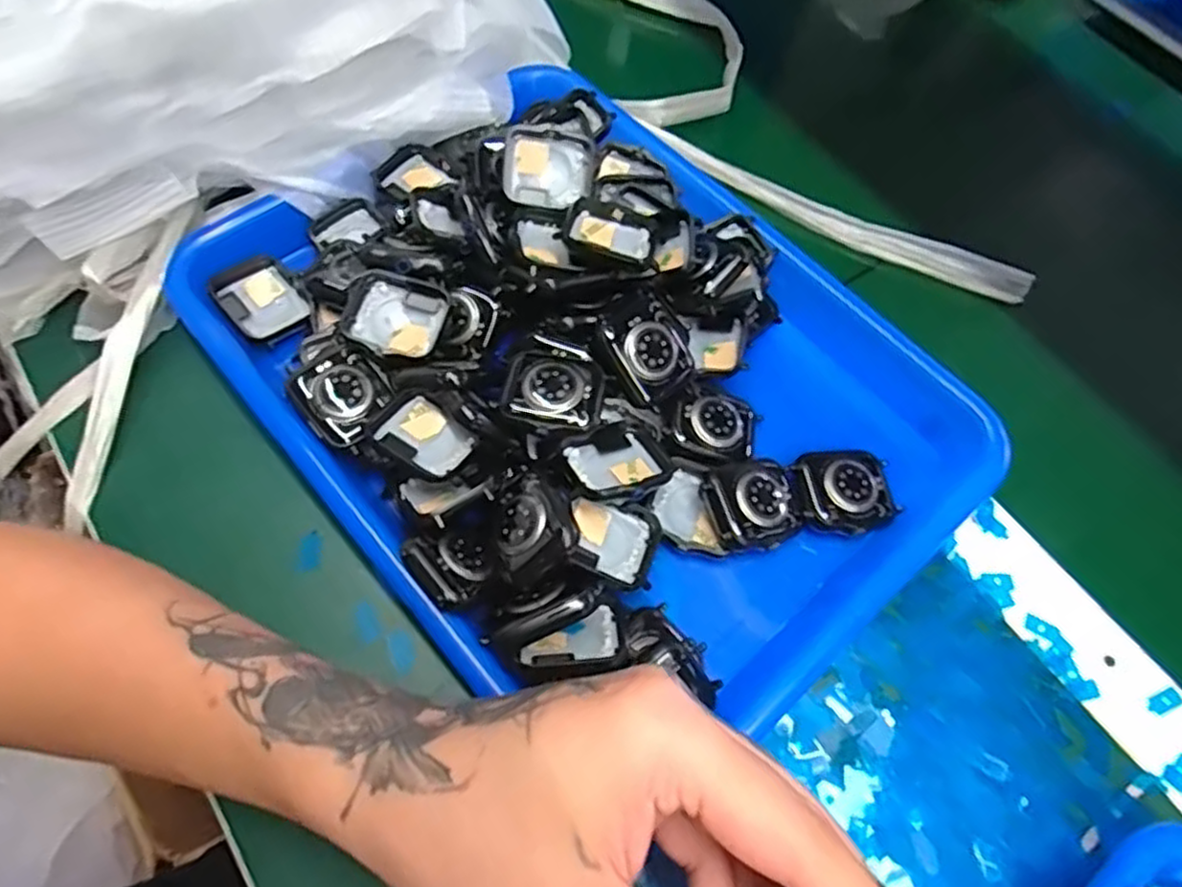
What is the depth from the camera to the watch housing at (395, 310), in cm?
32.2
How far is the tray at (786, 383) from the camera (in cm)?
33.2
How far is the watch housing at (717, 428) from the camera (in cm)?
32.9
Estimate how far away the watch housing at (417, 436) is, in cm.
30.7
